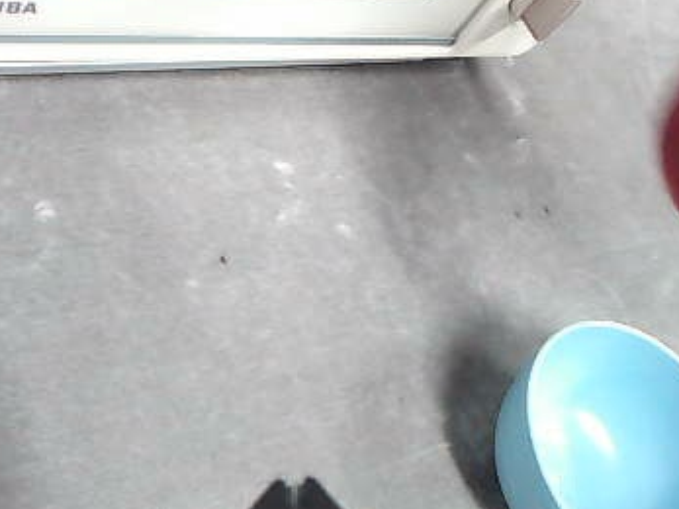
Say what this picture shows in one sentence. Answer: A shiny light blue rounded object, which looks like a bowl or cup, sits on a scuffed grey surface near a pale object at the top and a bit of something red at the right edge.
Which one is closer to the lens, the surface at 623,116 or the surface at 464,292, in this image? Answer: surface at 464,292
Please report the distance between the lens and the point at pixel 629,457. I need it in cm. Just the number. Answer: 43.4
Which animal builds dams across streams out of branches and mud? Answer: Beavers build dams from branches and mud.
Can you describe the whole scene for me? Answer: The camera looks down at a worn grey surface with pale scuffs and a few dark specks. A glossy light blue, bowl-like object is partly in view at the lower right, and a blurry red object peeks in at the right edge. Along the top is the edge of a pale object with some dark lettering, and the dark tips of the gripper show at the bottom.
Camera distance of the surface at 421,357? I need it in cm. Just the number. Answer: 42.4
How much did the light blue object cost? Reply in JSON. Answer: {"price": null, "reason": "A photo can't show what the object cost."}
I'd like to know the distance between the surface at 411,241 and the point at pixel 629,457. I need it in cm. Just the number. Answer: 14.9
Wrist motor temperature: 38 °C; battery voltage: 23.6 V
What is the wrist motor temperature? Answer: 38 °C
